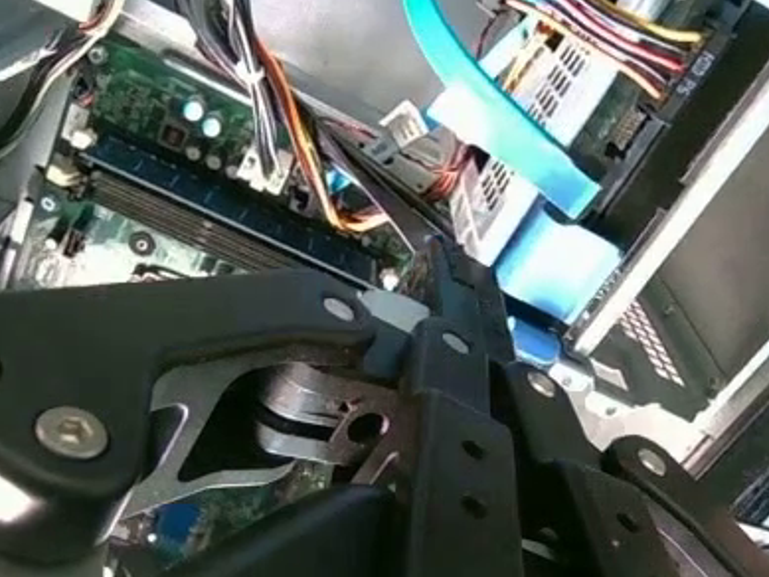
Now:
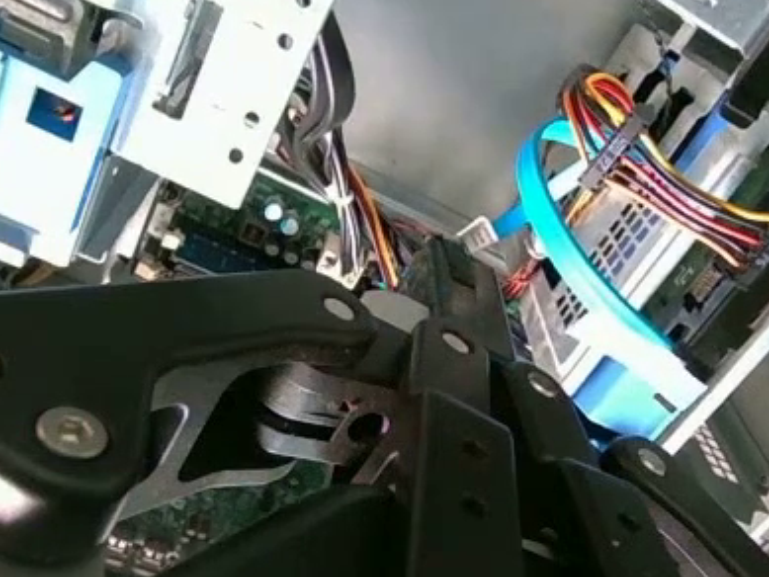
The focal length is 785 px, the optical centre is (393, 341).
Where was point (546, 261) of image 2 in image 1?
[475, 148]
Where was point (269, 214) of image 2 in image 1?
[189, 113]
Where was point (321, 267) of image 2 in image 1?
[242, 170]
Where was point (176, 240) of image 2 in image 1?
[88, 138]
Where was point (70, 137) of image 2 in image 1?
out of view
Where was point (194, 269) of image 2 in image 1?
[112, 173]
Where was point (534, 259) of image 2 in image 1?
[463, 145]
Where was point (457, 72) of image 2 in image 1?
out of view
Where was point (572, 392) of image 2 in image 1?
[488, 265]
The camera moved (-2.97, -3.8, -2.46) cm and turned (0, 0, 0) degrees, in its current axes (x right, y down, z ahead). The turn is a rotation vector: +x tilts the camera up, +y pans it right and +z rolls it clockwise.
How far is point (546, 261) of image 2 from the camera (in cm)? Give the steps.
Same point in image 1: (475, 148)
Lens distortion: small
Corrected for the turn = (475, 148) rotated by (0, 0, 0) degrees = (475, 148)
Disparity in y = 148 - 261 = -113 px
Pixels from centre = 148 - 341 = -193 px
Depth = (focal length * move down - pixels from centre * move ahead) / disparity = (785 * (-3.8) - (-193) * (-2.46)) / (-113) = (-2983 - 474.78) / (-113) = -3457.78 / (-113) = 30.6 cm
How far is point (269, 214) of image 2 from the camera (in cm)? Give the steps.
Same point in image 1: (189, 113)
Lens distortion: small
Corrected for the turn = (189, 113) rotated by (0, 0, 0) degrees = (189, 113)
Disparity in y = 113 - 214 = -101 px
Pixels from centre = 113 - 341 = -228 px
Depth = (focal length * move down - pixels from centre * move ahead) / disparity = (785 * (-3.8) - (-228) * (-2.46)) / (-101) = (-2983 - 560.88) / (-101) = -3543.88 / (-101) = 35.1 cm
